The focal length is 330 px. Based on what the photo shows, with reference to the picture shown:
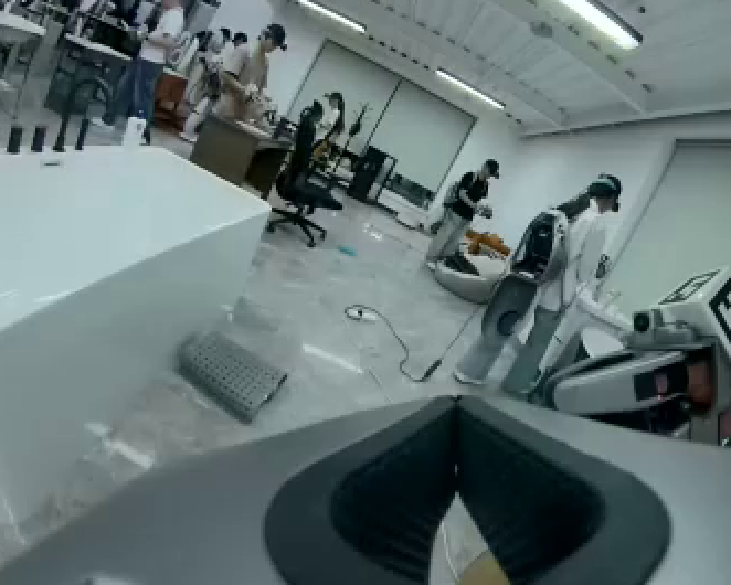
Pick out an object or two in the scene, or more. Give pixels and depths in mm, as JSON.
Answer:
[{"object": "mat", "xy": [232, 374], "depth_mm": 1325}]

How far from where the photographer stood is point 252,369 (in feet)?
4.609

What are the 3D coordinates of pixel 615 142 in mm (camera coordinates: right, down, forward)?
(2834, -1712, 2857)

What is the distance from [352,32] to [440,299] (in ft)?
14.610

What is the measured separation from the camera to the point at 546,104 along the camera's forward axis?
3.818 metres

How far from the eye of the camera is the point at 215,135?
2280mm

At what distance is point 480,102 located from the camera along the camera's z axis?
4.355m

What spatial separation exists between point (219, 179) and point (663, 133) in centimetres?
380.4

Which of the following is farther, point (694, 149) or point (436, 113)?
point (436, 113)

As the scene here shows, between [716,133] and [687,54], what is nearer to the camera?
[687,54]

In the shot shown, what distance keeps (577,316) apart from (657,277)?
0.992m

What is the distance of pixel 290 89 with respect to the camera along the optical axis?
4941 millimetres

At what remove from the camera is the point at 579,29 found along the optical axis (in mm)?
1940

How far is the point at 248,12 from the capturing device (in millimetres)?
4972

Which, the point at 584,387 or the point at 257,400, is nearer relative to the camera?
the point at 584,387

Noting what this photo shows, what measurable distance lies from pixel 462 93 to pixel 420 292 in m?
3.343

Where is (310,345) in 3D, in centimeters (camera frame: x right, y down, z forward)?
(-29.6, 28.3, 184.0)

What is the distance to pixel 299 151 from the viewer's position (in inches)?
108.55
